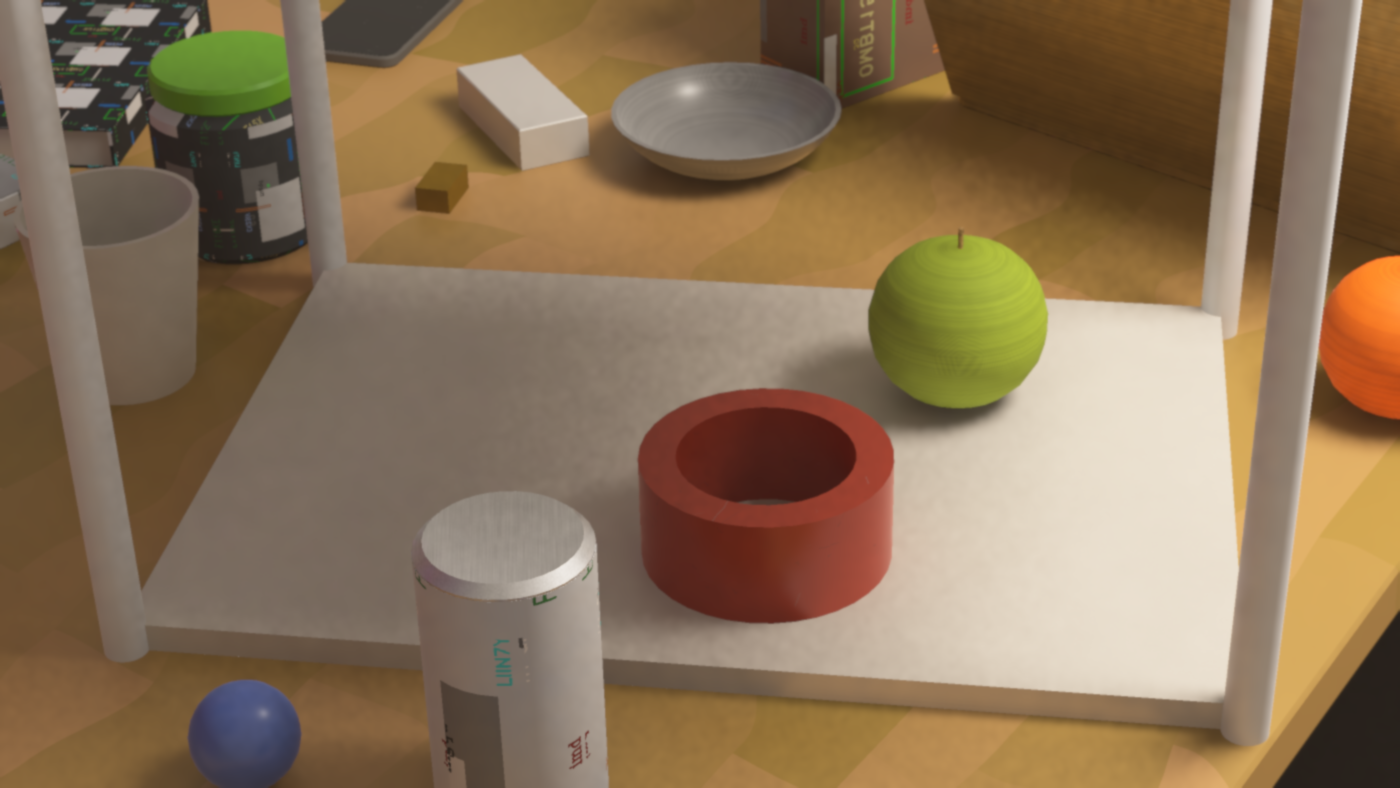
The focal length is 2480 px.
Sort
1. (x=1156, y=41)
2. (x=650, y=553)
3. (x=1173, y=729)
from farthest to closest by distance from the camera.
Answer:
(x=1156, y=41)
(x=650, y=553)
(x=1173, y=729)

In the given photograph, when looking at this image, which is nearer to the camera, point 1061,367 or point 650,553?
point 650,553

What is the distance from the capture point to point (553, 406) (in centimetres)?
116.8

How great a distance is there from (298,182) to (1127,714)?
22.01 inches

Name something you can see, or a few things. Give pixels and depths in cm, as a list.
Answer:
- block [441, 187]: 136.4 cm
- cup [138, 275]: 115.9 cm

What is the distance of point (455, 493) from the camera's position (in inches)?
43.56

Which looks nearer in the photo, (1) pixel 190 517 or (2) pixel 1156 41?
(1) pixel 190 517

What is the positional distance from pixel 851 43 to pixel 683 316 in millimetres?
291

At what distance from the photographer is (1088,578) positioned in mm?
1041

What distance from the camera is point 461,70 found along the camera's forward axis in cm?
147.0

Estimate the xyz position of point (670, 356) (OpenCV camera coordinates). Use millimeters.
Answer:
(-14, -18, 1205)

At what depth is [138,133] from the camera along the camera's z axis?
1460 millimetres

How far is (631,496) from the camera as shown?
1102 millimetres

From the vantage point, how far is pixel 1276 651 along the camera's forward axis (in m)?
0.946

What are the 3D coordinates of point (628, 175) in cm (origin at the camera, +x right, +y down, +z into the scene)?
(-4.0, -12.4, 140.4)

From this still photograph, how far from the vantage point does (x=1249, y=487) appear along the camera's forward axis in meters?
0.913

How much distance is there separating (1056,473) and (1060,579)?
8.1 cm

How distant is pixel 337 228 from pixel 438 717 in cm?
43.8
